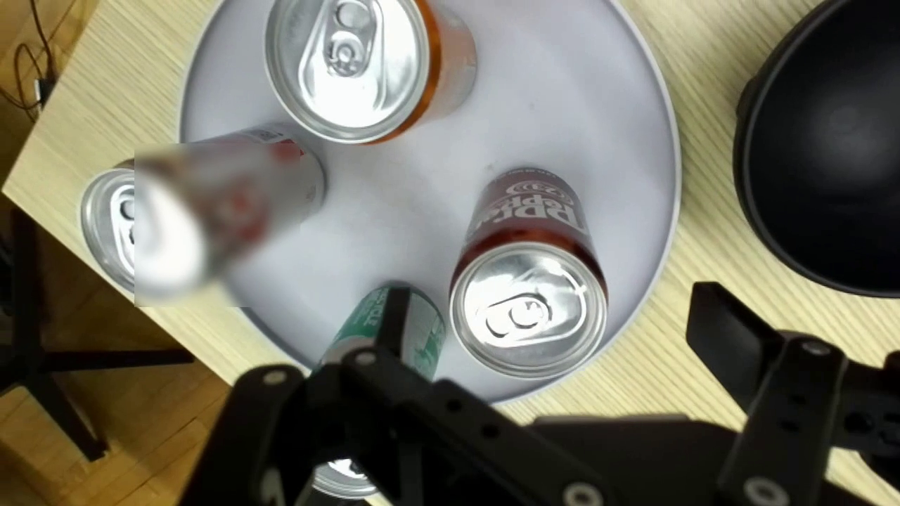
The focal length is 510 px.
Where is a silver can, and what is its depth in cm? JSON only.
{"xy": [195, 202], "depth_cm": 19.1}
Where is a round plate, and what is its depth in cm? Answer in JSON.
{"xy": [564, 113], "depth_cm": 25.2}
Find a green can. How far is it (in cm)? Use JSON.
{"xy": [342, 482], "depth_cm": 22.3}
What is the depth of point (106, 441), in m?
1.481
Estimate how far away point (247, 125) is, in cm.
28.1
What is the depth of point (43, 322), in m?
1.375
